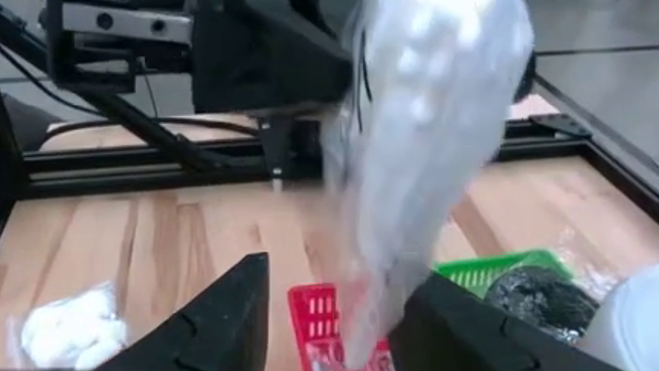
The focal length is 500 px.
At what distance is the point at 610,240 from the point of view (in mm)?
564

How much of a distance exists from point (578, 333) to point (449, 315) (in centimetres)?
32.7

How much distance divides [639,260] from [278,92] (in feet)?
1.69

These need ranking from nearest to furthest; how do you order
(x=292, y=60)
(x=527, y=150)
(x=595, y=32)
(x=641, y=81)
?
(x=292, y=60) < (x=527, y=150) < (x=641, y=81) < (x=595, y=32)

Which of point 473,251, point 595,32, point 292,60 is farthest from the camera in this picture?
point 595,32

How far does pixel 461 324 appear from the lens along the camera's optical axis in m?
0.07

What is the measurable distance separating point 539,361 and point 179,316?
0.161 feet

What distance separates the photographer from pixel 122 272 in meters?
0.47

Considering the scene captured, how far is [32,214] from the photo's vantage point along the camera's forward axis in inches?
20.58

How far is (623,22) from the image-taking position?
4049 mm

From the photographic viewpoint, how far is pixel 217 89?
18.7 centimetres

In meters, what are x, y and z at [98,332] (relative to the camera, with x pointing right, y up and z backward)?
(-0.190, -0.120, -0.388)

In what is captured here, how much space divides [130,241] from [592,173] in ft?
1.88

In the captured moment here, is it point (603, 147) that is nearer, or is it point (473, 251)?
point (473, 251)

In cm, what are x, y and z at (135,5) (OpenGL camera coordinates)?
(-7.8, 7.2, -19.0)

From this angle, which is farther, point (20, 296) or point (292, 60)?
point (20, 296)

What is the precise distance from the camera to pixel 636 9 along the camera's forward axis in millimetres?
4312

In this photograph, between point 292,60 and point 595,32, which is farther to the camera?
point 595,32

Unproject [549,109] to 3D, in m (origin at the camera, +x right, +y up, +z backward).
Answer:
(0.332, 0.116, -0.788)

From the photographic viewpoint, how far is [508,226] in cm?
57.0

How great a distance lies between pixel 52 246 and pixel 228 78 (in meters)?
0.40

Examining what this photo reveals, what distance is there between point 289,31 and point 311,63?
15 millimetres

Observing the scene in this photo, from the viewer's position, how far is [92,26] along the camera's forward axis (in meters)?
0.18
